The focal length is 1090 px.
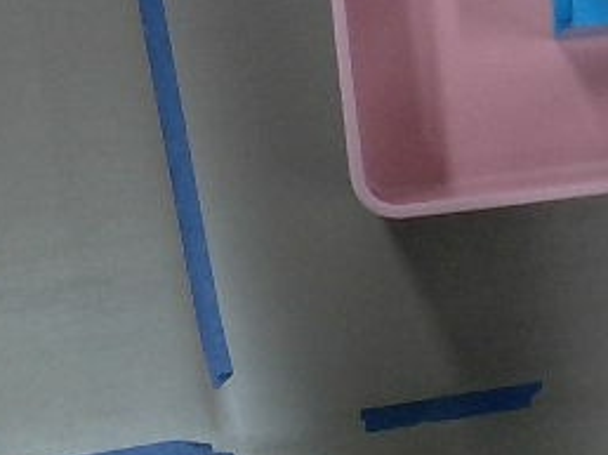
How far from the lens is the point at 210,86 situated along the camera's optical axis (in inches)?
17.96

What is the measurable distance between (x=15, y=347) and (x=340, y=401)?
5.56 inches

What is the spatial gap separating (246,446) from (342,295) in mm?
76

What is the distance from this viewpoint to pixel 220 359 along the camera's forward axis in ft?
1.503

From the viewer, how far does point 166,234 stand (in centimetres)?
45.7

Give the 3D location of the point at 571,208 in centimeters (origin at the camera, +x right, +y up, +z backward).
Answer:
(10.8, 0.7, -45.8)

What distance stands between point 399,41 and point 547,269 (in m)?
0.111

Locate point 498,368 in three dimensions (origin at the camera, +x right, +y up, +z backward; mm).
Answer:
(81, -59, -460)

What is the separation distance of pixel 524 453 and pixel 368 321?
0.281 feet

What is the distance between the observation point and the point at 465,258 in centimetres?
45.9

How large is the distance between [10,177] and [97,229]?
0.141ft

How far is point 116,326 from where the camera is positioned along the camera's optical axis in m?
0.458

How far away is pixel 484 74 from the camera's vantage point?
45.5 centimetres

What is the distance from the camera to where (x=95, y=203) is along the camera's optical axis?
0.457m

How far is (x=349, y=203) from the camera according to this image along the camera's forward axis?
0.458 metres

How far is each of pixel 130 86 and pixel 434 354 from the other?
0.554 ft

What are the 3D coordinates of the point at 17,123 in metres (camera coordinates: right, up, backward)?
(-0.120, 0.044, -0.456)

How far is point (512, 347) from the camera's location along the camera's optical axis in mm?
459
